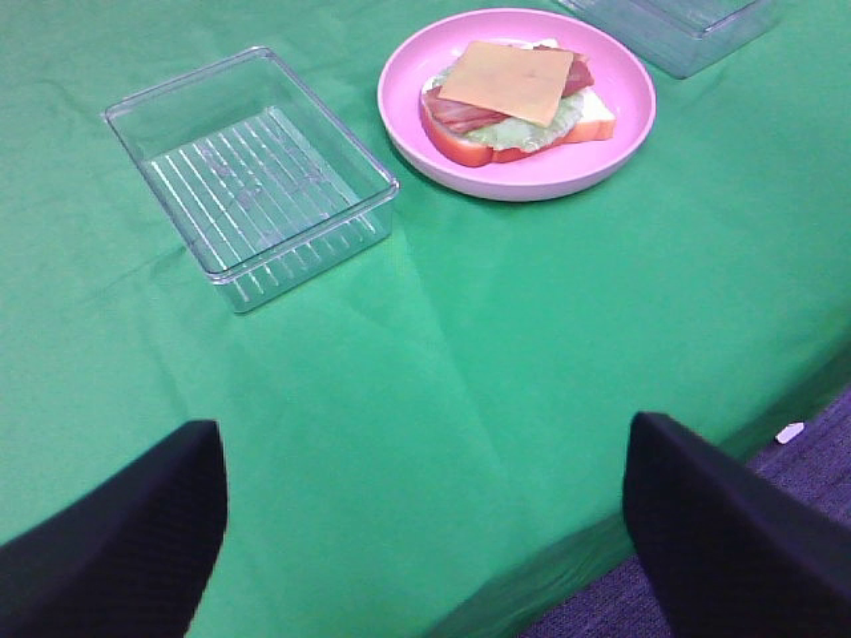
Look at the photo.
In normalised coordinates running from -1 at the right edge to +1 at the left edge, is the plate at pixel (x=560, y=172)'s horizontal coordinate positive or negative? negative
When the plate at pixel (x=560, y=172) is dragged toward the photo's centre, which side of it trails, left or right? right
